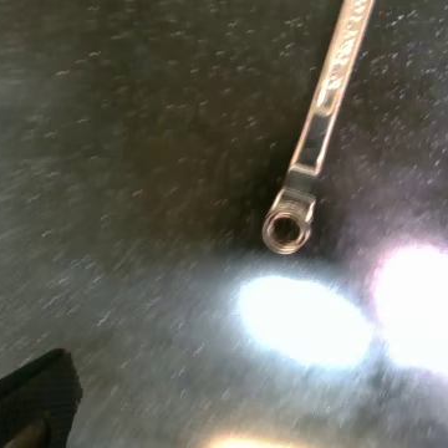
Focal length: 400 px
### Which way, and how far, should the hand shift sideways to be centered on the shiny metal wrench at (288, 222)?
6 millimeters to the right

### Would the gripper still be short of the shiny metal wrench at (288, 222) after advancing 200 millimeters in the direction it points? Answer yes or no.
No

